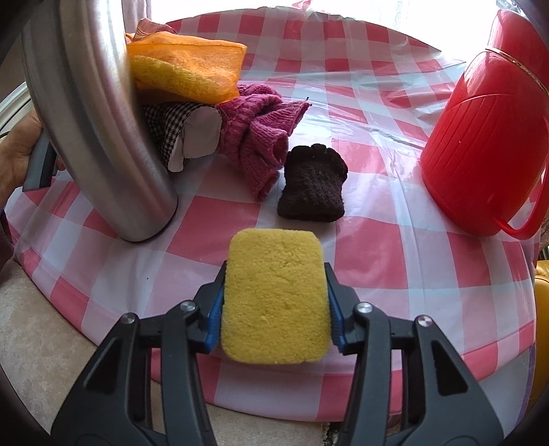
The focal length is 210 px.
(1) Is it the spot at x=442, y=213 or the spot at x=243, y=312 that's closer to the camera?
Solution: The spot at x=243, y=312.
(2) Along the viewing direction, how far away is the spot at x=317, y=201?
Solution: 13.2 centimetres.
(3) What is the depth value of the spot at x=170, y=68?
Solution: 8.6 centimetres.
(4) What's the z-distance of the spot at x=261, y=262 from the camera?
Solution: 9.6 centimetres.
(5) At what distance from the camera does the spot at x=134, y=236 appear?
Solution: 12.5 centimetres.
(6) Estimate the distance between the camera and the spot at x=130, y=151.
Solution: 9.3 centimetres.
